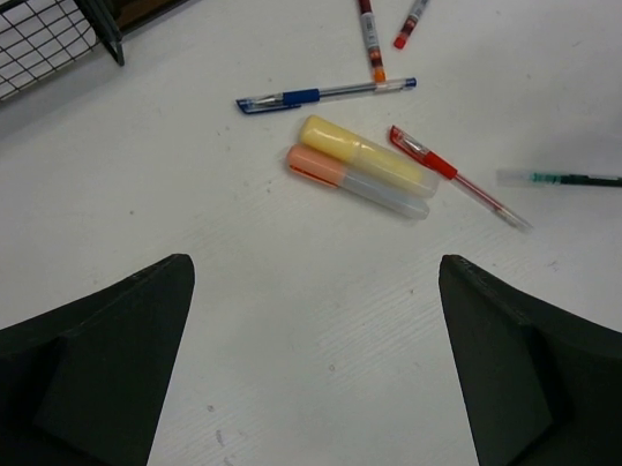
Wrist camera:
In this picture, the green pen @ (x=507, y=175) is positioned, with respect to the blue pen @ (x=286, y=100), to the right.
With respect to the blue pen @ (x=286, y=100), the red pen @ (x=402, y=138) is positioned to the right in the frame.
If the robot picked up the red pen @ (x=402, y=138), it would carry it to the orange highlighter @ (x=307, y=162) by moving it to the left in the frame.
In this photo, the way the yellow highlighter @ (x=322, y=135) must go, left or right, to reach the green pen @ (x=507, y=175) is right.
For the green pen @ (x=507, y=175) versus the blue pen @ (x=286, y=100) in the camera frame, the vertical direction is down.
